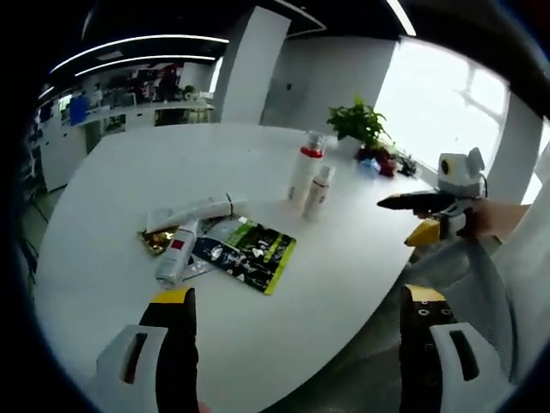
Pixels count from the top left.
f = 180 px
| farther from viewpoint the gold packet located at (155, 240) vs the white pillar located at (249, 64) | white pillar |
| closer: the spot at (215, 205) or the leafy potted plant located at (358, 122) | spot at (215, 205) |
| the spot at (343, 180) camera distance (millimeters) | 640 |
